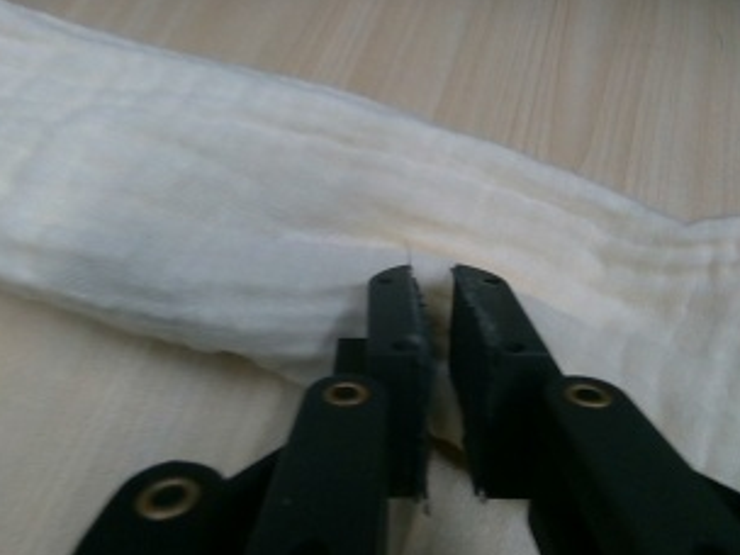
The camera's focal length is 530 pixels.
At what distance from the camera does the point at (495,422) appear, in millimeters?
It's 76 mm away.
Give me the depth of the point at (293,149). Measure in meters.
It's 0.127 m away.
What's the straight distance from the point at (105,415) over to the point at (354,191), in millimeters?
My estimate is 73 mm.
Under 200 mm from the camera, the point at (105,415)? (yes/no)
yes
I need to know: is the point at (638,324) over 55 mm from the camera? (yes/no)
yes
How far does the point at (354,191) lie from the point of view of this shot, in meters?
The depth is 0.123 m.
